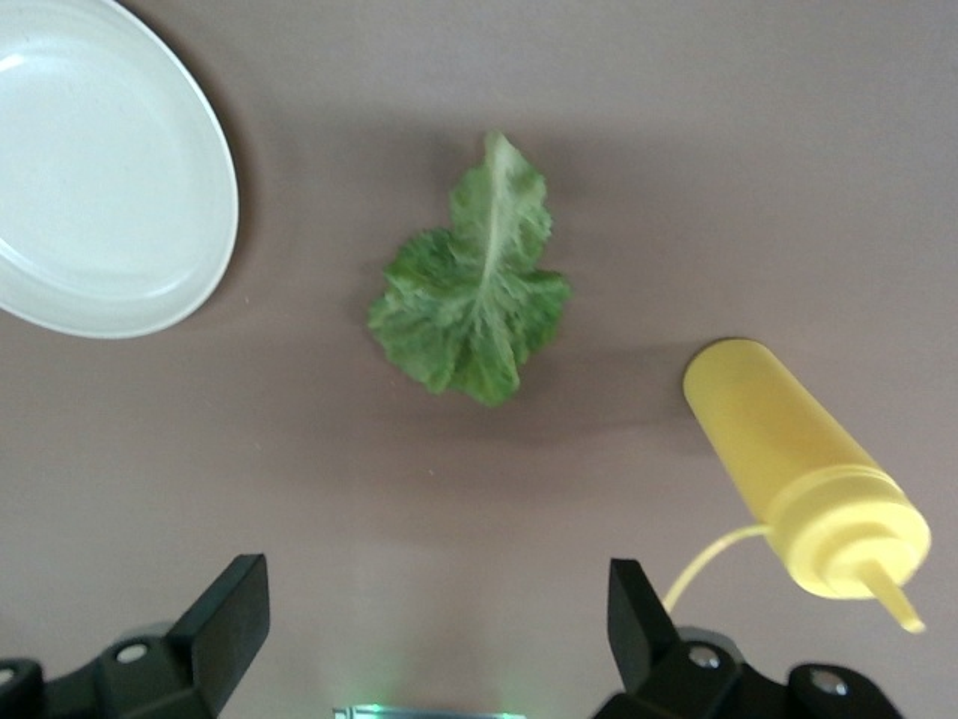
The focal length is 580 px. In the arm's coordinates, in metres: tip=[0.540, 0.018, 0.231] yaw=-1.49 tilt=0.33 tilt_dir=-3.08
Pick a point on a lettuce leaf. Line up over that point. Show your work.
Lettuce leaf: pixel (473, 286)
Where the gripper would land: (462, 304)
Gap right in the picture ≈ 0.007 m
Gap up in the picture ≈ 0.009 m
Picture right, in the arm's axes = (cos(yaw), sin(yaw)) = (cos(-1.49), sin(-1.49)) = (0.081, -0.997)
Picture up, in the arm's axes = (-sin(yaw), cos(yaw)) = (0.997, 0.081)
Move = gap right · picture right + gap up · picture up = 0.007 · (0.081, -0.997) + 0.009 · (0.997, 0.081) = (0.010, -0.006) m
Goal = tip + move = (0.540, 0.018) + (0.010, -0.006) = (0.550, 0.012) m
Distance to move = √(0.010² + (-0.006)²) = 0.012 m
Already lined up (within 0.02 m)? 0.012 < 0.02, so yes
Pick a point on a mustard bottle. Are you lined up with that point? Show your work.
Mustard bottle: pixel (801, 465)
Where the gripper would land: (462, 304)
Gap right in the picture ≈ 0.166 m
Gap up in the picture ≈ -0.044 m
Picture right, in the arm's axes = (cos(yaw), sin(yaw)) = (cos(-1.49), sin(-1.49)) = (0.081, -0.997)
Picture up, in the arm's axes = (-sin(yaw), cos(yaw)) = (0.997, 0.081)
Move = gap right · picture right + gap up · picture up = 0.166 · (0.081, -0.997) + (-0.044) · (0.997, 0.081) = (-0.030, -0.169) m
Goal = tip + move = (0.540, 0.018) + (-0.030, -0.169) = (0.510, -0.151) m
Distance to move = √((-0.030)² + (-0.169)²) = 0.172 m
Lined up (within 0.02 m)? 0.172 ≥ 0.02, so no
